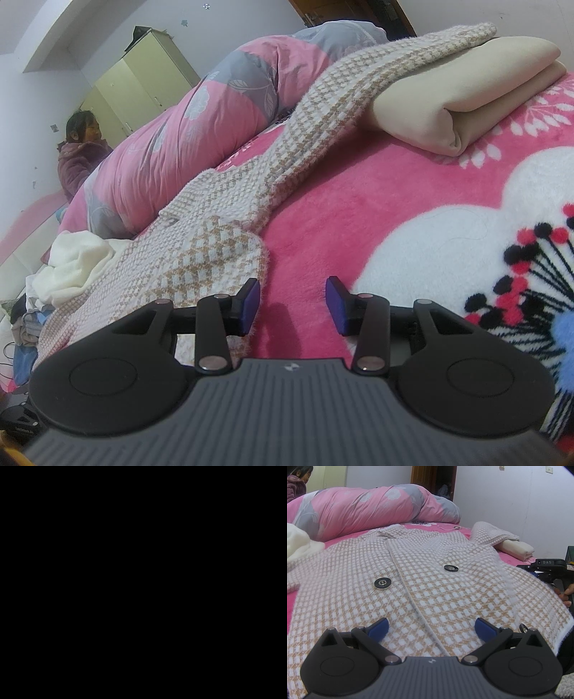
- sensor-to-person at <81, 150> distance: 94.0 cm
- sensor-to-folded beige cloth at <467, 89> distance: 12.5 cm
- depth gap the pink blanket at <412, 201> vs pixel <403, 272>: 3.2 cm
